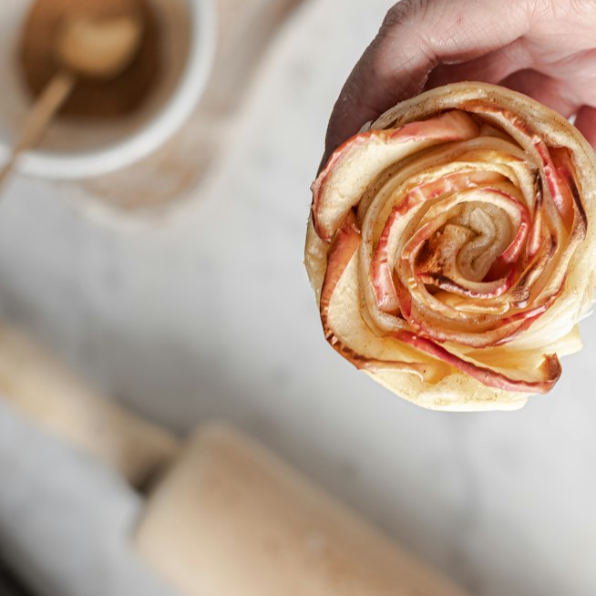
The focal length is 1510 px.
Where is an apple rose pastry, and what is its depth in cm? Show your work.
Location: (459, 247)
Edges: (418, 403), (503, 88)
Apparent span = √((503 - 418)² + (403 - 88)²) = 326 px
Actual span ≈ 7.4 cm
Distance from the camera = focal length · actual span / apparent span = 1510 · 7.4 / 326 = 34.3 cm
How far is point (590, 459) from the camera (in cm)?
63.2
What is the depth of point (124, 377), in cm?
62.6
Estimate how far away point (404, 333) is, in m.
0.344
